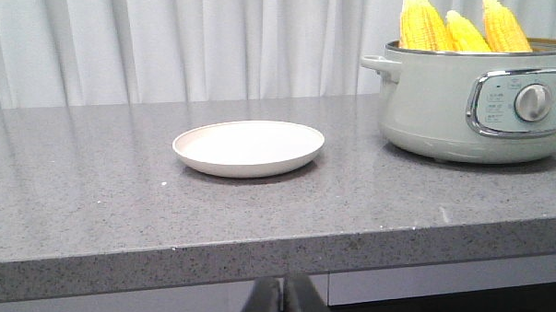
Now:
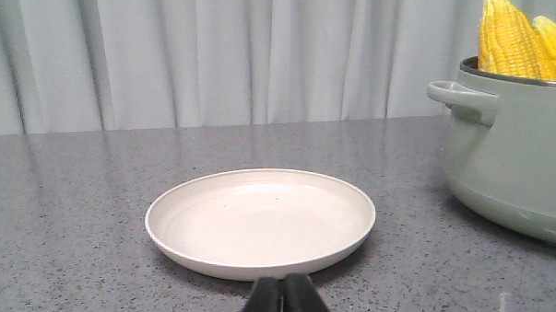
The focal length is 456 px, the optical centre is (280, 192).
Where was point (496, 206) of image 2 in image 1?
[402, 136]
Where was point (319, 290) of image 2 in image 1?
[283, 182]
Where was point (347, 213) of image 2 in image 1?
[307, 145]
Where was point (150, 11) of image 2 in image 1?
[167, 9]
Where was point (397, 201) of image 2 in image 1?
[347, 142]
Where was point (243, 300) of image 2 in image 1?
[236, 187]
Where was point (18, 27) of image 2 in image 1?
[65, 21]
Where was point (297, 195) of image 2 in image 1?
[275, 138]
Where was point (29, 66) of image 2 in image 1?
[73, 52]
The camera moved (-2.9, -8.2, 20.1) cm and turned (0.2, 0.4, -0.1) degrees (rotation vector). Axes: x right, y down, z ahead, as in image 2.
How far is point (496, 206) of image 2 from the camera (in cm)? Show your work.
Same point in image 1: (402, 136)
Lens distortion: small
Without the rotation = (402, 136) rotated by (-0.2, -0.4, 0.1) degrees = (399, 138)
Shift in x = 399 - 496 = -97 px
Pixels from centre = 399 - 280 = 119 px
Depth = (focal length × move right - pixels from centre × move ahead) / shift = (456 × (-2.9) - 119 × 20.1) / (-97) = (-1322.4 - 2391.9) / (-97) = -3714.3 / (-97) = 38.3 cm
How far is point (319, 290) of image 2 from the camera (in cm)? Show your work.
Same point in image 1: (283, 182)
Lens distortion: small
Without the rotation = (283, 182) rotated by (-0.2, -0.4, 0.1) degrees = (280, 184)
Shift in y = 184 - 290 = -106 px
Pixels from centre = 184 - 192 = -8 px
Depth = (focal length × move down - pixels from centre × move ahead) / shift = (456 × (-8.2) - (-8) × 20.1) / (-106) = (-3739.2 - (-160.8)) / (-106) = -3578.4 / (-106) = 33.8 cm
